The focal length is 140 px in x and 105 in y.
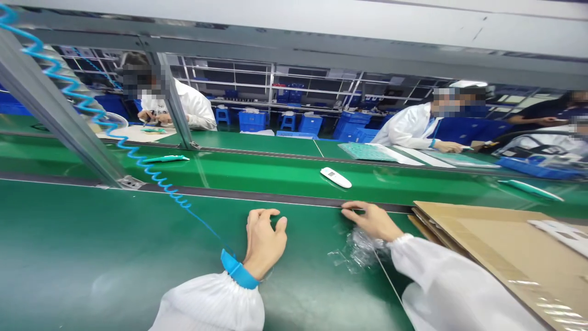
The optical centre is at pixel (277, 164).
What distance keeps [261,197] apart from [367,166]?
1.32 m

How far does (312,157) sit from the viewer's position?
33.08 inches

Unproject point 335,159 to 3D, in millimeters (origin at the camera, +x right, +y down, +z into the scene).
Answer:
(335, -41, 830)

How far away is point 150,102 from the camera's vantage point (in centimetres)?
91.1

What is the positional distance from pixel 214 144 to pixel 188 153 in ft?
1.65

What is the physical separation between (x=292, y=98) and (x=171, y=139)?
18.721 ft

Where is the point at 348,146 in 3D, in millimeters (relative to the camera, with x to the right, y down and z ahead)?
(440, -157, 885)

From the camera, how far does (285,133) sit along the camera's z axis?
215.4 cm

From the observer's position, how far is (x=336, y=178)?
52.9 centimetres

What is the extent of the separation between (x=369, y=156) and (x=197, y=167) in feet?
3.09

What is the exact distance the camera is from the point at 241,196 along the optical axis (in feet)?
1.39

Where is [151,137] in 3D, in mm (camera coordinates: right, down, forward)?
(-694, -198, 781)

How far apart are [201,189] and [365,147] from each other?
3.047 feet

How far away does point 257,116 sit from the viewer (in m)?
2.94

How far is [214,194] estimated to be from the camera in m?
0.41

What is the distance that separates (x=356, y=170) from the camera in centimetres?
137.8

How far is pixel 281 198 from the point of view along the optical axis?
424mm
